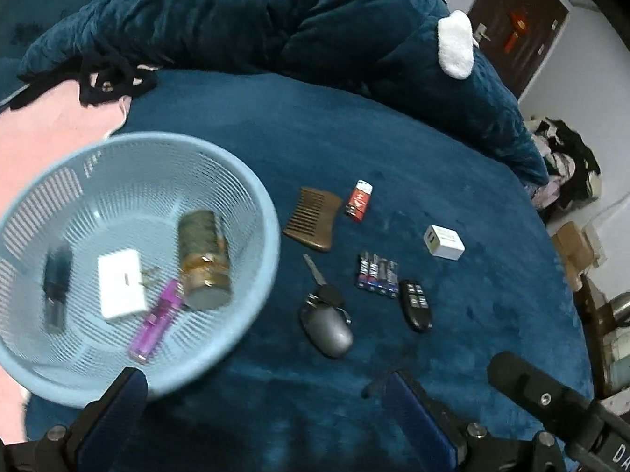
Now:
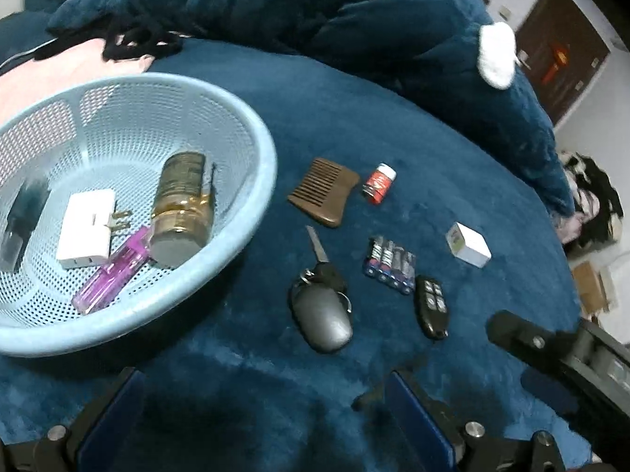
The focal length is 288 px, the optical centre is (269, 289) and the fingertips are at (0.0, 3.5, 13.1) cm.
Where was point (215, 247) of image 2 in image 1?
[248, 302]
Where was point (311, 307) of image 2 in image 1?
[319, 325]
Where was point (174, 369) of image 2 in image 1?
[224, 391]
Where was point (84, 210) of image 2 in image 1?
[115, 271]
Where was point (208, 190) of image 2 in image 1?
[222, 242]
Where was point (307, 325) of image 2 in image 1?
[317, 339]
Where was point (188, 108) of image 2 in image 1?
[186, 164]
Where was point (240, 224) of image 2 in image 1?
[263, 280]
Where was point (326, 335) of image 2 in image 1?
[334, 345]
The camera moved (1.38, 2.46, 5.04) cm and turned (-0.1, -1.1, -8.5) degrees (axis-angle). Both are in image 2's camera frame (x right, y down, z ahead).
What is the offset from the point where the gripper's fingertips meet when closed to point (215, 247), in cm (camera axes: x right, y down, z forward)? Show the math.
Same point in image 1: (248, 302)
Lens distortion: small
Corrected for the turn = (248, 302) rotated by (0.1, 1.1, 8.5) degrees = (252, 299)
Shift in y = 299 − 247 = 52 px
Pixels from centre = 299 − 289 = 10 px
Depth = (focal length × move down − pixels from centre × move ahead) / shift = (288 × 2.46 − 10 × 5.04) / 52 = (708.48 − 50.4) / 52 = 658.08 / 52 = 12.7 cm
Right of the camera = (x − centre x) × depth / focal length = (215 − 269) × 12.7 / 288 = -2.4 cm
Down from the camera = (y − centre y) × depth / focal length = (247 − 289) × 12.7 / 288 = -1.9 cm
Offset = (right, down, depth) − fingertips = (-2.4, -1.9, 12.7) − (0.0, 3.5, 13.1) = (-2.4, -5.4, -0.4) cm
Between the fingers? no
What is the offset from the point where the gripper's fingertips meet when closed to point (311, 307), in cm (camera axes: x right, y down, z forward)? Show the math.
Same point in image 1: (319, 325)
Lens distortion: small
Corrected for the turn = (319, 325) rotated by (0.1, 1.1, 8.5) degrees = (319, 332)
Shift in y = 332 − 307 = 25 px
Pixels from centre = 332 − 289 = 43 px
Depth = (focal length × move down − pixels from centre × move ahead) / shift = (288 × 2.46 − 43 × 5.04) / 25 = (708.48 − 216.72) / 25 = 491.76 / 25 = 19.7 cm
Right of the camera = (x − centre x) × depth / focal length = (311 − 269) × 19.7 / 288 = 2.9 cm
Down from the camera = (y − centre y) × depth / focal length = (307 − 289) × 19.7 / 288 = 1.2 cm
Offset = (right, down, depth) − fingertips = (2.9, 1.2, 19.7) − (0.0, 3.5, 13.1) = (2.9, -2.3, 6.6) cm
Between the fingers? no
